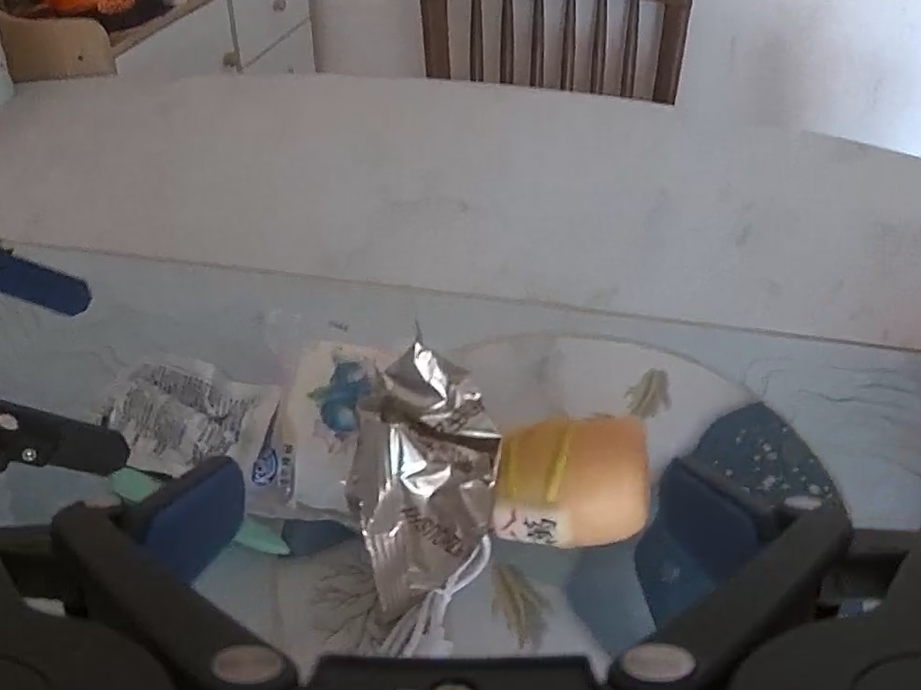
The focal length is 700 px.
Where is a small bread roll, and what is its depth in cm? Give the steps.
Location: (572, 482)
Edge pixels: (571, 419), (571, 548)
Size in pixels = 548 − 419 = 129 px
Physical size ≈ 4.7 cm
Depth = focal length × physical size / size in pixels = 700 × 4.7 / 129 = 25.5 cm
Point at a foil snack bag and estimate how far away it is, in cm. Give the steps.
Location: (422, 487)
Edge pixels: (350, 473), (494, 491)
Size in pixels = √((494 − 350)² + (491 − 473)²) = 145 px
Physical size ≈ 4.6 cm
Depth = focal length × physical size / size in pixels = 700 × 4.6 / 145 = 22.2 cm
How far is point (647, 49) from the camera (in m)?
1.125
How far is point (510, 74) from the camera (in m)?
1.181
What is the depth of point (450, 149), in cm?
52.5
